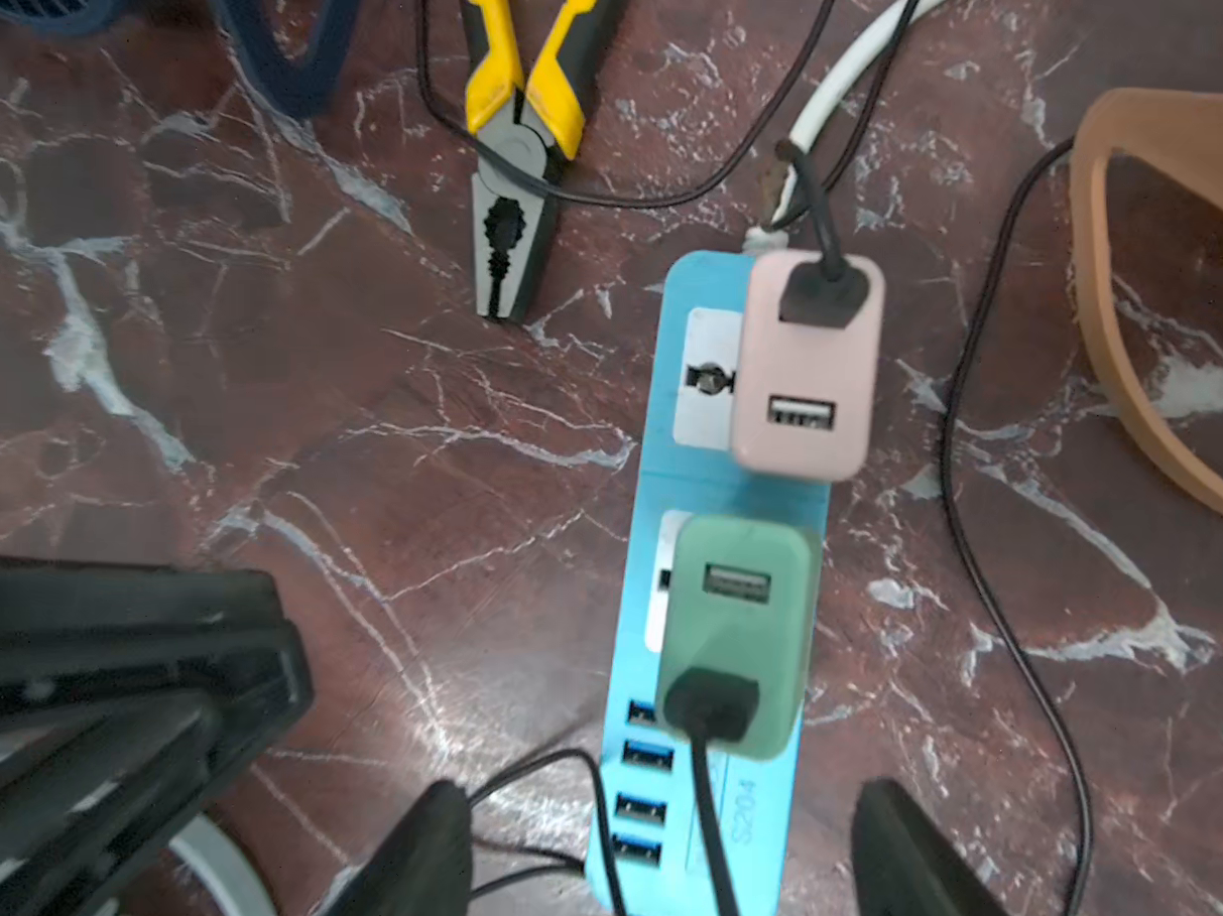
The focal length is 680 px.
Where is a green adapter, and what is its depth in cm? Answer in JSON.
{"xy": [746, 569], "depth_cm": 12.6}
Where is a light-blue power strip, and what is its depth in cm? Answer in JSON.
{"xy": [692, 481], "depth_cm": 17.4}
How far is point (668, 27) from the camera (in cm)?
21.4
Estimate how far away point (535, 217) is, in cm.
19.9
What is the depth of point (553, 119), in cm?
19.8
